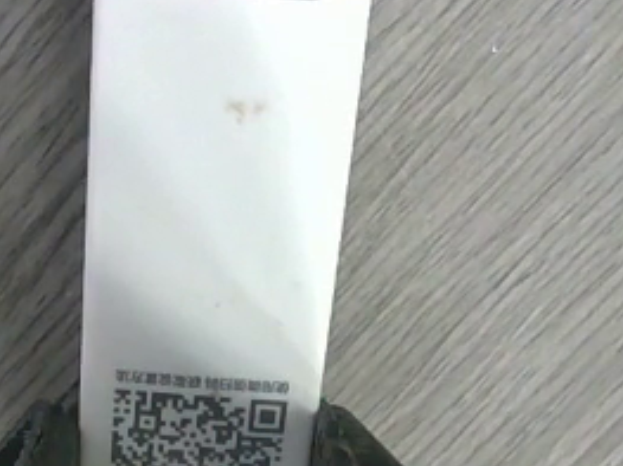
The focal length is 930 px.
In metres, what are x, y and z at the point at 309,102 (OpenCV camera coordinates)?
(-0.001, -0.017, 0.123)

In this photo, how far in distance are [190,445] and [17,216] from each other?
44 mm

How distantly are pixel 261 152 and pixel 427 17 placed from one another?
1.57 inches

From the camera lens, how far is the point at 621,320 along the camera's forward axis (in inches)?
6.54

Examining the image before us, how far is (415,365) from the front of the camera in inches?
6.33

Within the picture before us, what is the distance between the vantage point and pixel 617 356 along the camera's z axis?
0.550ft

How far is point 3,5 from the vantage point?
0.133m

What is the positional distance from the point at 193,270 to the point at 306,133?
0.024m

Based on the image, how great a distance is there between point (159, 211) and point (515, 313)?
69 millimetres

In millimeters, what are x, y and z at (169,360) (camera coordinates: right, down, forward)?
(-20, 18, 130)

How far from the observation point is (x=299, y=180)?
0.411ft

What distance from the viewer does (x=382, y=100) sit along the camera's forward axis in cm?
14.8

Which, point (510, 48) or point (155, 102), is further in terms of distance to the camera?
point (510, 48)

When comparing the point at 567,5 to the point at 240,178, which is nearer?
the point at 240,178

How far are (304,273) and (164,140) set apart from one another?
0.086ft

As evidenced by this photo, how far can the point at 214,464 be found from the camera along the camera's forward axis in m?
0.135

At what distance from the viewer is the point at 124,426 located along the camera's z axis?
13.1cm

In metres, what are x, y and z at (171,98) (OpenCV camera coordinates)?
(-0.018, -0.017, 0.120)

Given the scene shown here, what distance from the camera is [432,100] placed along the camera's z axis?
150 millimetres
